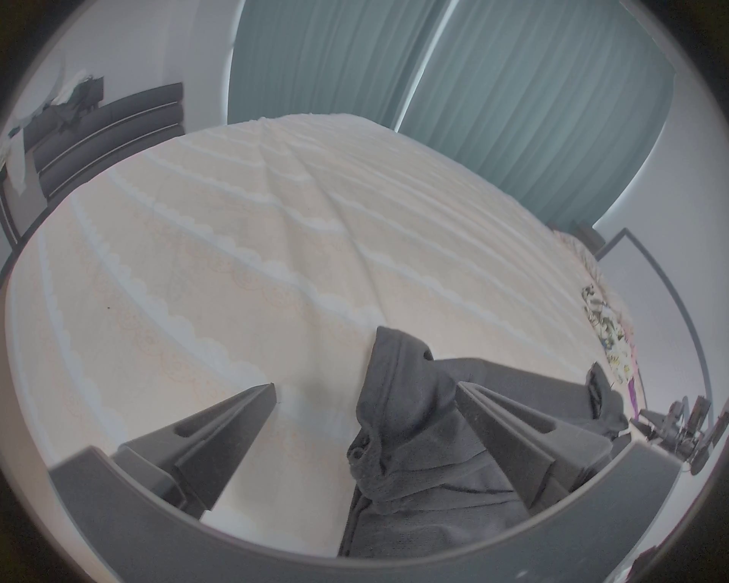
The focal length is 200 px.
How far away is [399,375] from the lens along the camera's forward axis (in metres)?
0.121

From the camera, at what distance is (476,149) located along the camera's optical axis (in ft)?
3.486

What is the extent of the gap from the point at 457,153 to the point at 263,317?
5.177 ft

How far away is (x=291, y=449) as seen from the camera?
8.6 centimetres

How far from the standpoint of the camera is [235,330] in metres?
0.114

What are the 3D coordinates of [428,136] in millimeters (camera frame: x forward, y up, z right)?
(1107, 1068, 447)

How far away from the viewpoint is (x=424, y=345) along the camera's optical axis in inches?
5.52

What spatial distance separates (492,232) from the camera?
0.373 m

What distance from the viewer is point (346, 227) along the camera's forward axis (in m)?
0.204

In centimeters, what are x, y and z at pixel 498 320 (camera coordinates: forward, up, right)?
(20.5, -3.5, 15.9)

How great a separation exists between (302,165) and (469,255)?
0.290 metres

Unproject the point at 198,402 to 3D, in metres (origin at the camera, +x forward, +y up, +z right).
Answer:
(0.081, -0.063, -0.093)

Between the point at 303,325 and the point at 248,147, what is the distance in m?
0.359

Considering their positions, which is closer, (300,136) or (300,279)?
(300,279)

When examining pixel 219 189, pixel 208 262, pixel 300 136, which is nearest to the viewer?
pixel 208 262

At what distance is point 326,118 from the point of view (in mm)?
627

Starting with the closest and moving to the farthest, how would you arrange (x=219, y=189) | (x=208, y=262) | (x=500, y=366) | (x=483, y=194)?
(x=208, y=262) < (x=500, y=366) < (x=219, y=189) < (x=483, y=194)

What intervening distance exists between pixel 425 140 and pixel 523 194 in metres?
0.844

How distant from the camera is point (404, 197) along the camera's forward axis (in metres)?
0.311

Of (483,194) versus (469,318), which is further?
(483,194)

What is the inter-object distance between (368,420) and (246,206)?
0.735 feet

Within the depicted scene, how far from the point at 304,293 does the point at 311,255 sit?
0.041m

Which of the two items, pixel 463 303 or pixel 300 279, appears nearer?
pixel 300 279
